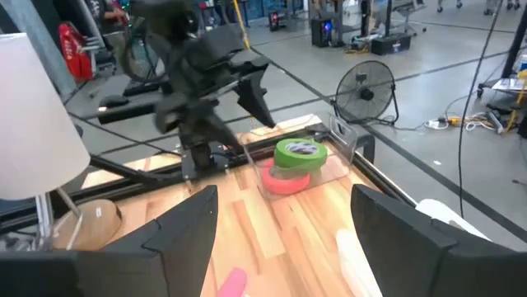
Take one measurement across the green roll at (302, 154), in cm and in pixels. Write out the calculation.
True size ≈ 12.1 cm
Edge pixels: (274, 151), (326, 157)
Size in the image = √((326 - 274)² + (157 - 151)²) = 52 px
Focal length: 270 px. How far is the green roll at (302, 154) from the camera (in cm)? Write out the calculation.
Depth = focal length · true size / size in the image = 270 · 12.1 / 52 = 62.8 cm
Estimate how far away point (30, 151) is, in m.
0.439
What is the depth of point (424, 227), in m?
0.069
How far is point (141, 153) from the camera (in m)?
2.573
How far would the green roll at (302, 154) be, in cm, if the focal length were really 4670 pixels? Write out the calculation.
Depth = focal length · true size / size in the image = 4670 · 12.1 / 52 = 1086.7 cm
